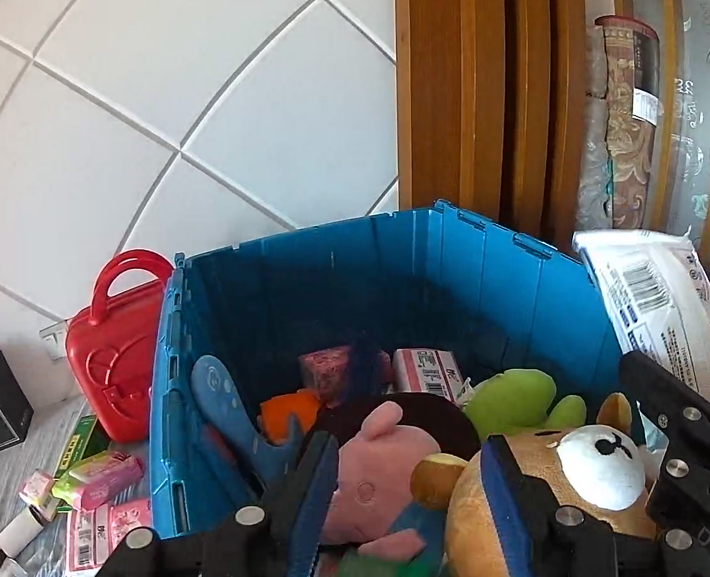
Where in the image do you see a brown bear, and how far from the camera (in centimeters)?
(589, 466), 12.5 centimeters

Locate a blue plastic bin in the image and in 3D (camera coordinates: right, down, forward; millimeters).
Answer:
(376, 291), at (33, 4, 597)

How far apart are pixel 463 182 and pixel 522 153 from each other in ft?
0.535

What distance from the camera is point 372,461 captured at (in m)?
0.247

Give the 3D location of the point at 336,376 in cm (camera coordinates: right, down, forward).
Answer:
(-2.5, 11.5, 49.6)

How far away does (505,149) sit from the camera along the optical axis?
0.779m

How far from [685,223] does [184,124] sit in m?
1.459

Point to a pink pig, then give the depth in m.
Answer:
(382, 472), 0.239 m

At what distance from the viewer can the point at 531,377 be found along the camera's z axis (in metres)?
0.341

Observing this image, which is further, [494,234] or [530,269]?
[494,234]

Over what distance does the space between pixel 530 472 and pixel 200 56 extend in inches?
31.09

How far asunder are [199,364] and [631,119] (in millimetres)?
1177

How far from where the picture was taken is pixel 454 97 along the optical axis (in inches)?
27.43

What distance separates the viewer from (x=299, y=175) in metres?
0.764

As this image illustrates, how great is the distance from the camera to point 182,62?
22.92 inches

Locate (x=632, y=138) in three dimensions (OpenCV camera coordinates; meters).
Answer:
(0.762, -0.469, 0.829)

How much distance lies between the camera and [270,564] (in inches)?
2.52

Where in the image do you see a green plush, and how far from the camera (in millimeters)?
(514, 403), 334 millimeters

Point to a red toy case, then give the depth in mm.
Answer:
[114,347], 492 mm

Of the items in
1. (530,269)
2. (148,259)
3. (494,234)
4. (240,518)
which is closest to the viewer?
(240,518)

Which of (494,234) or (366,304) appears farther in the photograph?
(366,304)

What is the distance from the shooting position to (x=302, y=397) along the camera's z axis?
51.7 cm
